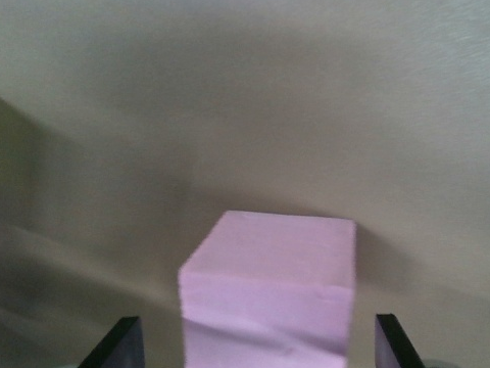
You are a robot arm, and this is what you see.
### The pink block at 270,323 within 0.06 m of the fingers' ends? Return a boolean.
true

